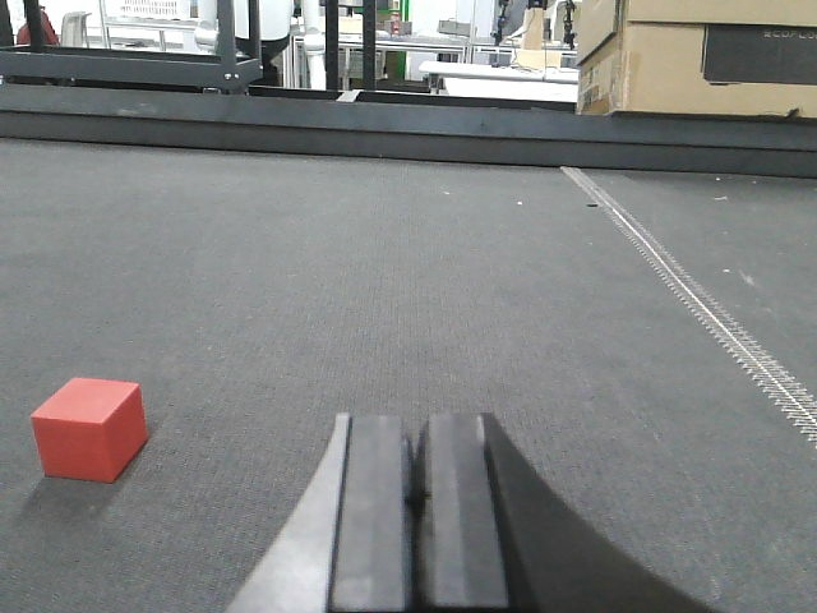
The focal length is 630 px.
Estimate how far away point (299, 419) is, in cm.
36.1
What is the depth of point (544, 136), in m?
0.961
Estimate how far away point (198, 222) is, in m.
0.670
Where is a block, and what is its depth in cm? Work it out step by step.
Pixel: (88, 431)
Edges: (89, 378), (89, 480)
Span in the image = 480 - 378 = 102 px
Actual span ≈ 5.1 cm
Depth = focal length · actual span / span in the image = 630 · 5.1 / 102 = 31.5 cm
